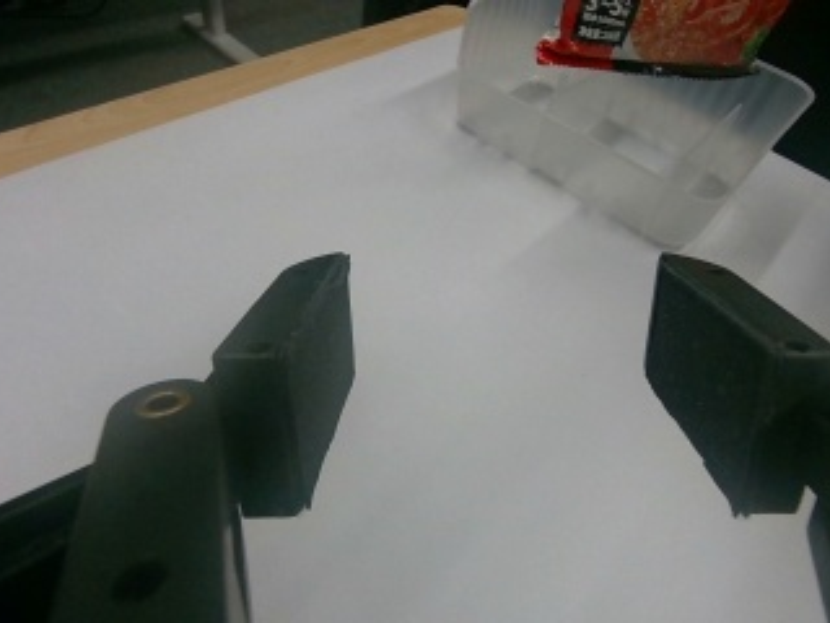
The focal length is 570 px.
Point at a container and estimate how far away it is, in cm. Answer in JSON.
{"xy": [647, 144], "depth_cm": 48.3}
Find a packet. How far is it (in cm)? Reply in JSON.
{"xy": [662, 37], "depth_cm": 32.8}
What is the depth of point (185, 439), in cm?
6.5
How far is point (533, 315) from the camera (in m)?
0.34
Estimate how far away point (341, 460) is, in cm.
26.5
